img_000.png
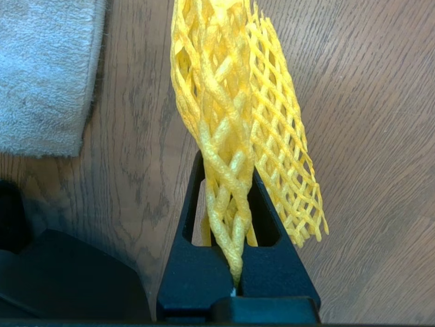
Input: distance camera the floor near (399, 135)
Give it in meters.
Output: About 0.432 m.
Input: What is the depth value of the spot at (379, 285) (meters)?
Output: I'd say 0.570 m.
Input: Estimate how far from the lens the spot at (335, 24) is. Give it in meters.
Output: It's about 0.362 m away.
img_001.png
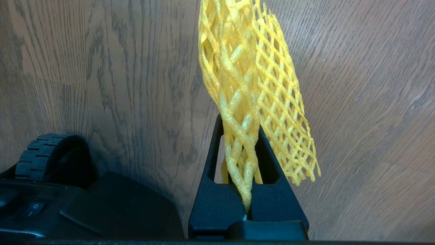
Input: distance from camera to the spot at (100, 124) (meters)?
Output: Maybe 0.468 m.
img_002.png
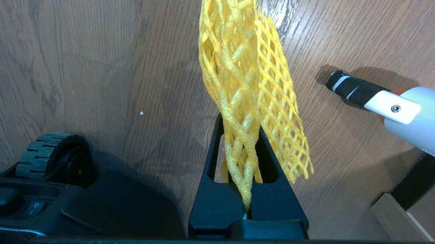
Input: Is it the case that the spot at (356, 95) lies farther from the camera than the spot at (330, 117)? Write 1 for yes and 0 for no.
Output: 0
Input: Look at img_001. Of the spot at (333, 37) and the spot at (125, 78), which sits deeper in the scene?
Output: The spot at (125, 78) is the farther one.
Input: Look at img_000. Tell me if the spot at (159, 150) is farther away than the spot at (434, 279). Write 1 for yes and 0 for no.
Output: 0
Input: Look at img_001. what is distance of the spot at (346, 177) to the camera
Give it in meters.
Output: 0.495 m, roughly.
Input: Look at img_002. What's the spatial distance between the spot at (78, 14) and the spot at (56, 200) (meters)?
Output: My estimate is 0.303 m.
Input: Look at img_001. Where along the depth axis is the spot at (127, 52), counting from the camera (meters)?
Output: It's roughly 0.394 m from the lens.
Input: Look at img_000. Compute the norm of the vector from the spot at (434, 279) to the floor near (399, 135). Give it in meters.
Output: Approximately 0.315 m.
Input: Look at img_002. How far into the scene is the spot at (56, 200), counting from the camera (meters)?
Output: That's 0.300 m.
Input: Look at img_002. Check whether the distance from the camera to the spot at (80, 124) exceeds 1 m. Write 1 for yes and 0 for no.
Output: 0
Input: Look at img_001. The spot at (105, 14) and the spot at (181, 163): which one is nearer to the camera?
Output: The spot at (105, 14) is closer to the camera.
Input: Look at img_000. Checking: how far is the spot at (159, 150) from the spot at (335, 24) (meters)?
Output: Best guess: 0.282 m.
